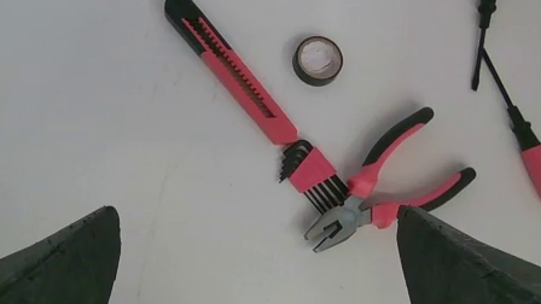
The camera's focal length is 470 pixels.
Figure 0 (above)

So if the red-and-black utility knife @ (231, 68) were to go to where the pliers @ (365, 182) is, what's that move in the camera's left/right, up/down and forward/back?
107mm to the right; 93mm down; 13mm back
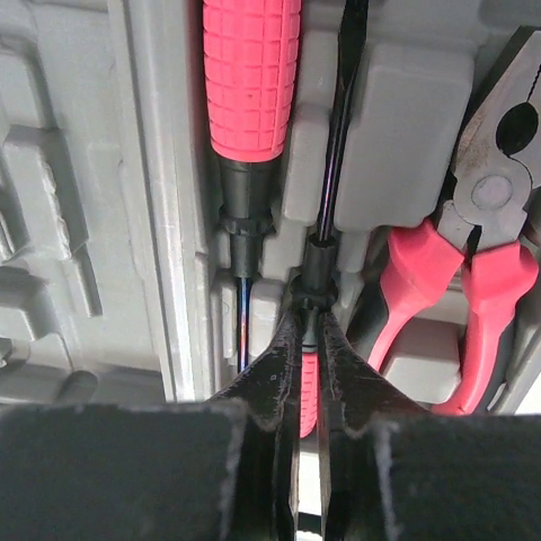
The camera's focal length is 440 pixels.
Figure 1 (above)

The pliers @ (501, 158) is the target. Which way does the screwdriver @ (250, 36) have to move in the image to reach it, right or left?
right
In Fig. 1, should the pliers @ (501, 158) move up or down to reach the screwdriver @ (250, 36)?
up
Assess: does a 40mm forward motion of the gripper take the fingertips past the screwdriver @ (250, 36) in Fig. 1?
yes
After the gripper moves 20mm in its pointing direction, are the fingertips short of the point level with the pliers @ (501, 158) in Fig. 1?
no
